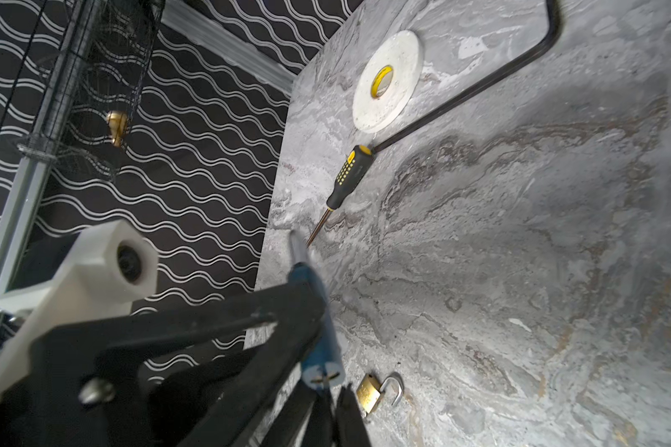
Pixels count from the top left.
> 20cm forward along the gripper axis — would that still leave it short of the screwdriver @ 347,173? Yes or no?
Yes.
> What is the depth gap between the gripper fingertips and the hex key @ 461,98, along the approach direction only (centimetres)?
23.3
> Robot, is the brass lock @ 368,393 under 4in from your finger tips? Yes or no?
No.
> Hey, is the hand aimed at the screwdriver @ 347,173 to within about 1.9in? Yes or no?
Yes.
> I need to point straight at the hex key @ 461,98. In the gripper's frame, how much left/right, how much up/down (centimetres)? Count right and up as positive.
(+12.2, +8.3)
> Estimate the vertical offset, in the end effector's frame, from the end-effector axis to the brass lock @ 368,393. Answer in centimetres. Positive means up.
-15.9
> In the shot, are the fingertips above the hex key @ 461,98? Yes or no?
No.
